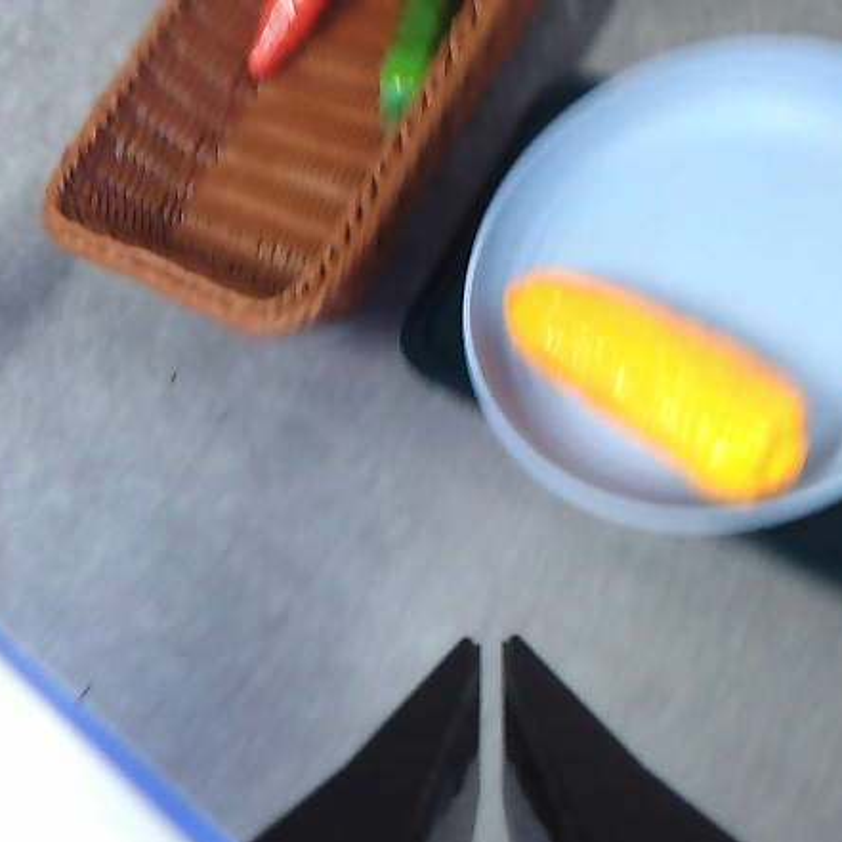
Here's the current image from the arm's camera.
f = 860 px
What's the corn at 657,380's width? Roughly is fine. 48 mm
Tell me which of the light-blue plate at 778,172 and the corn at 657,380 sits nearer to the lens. the corn
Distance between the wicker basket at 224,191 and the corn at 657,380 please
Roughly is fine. 293 mm
